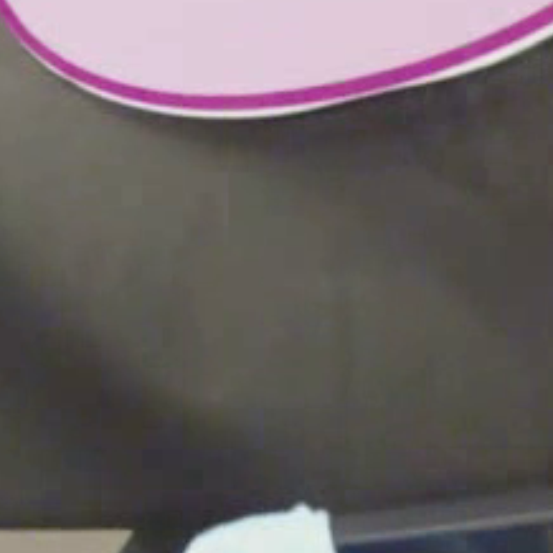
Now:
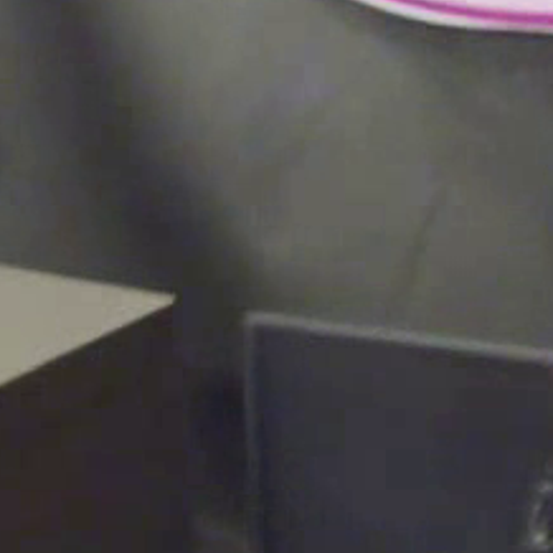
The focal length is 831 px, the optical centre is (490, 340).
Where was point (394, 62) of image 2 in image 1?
[247, 171]
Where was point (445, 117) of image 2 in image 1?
[324, 208]
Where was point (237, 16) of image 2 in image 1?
[69, 167]
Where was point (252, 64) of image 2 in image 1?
[107, 211]
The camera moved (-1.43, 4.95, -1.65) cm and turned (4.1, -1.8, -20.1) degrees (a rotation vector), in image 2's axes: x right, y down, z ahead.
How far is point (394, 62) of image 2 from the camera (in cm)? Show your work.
Match in image 1: (247, 171)
Lens distortion: too large to triangulate
Depth: about 30.5 cm
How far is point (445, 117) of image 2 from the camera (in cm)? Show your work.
Match in image 1: (324, 208)
Lens distortion: too large to triangulate
Depth: about 31.0 cm
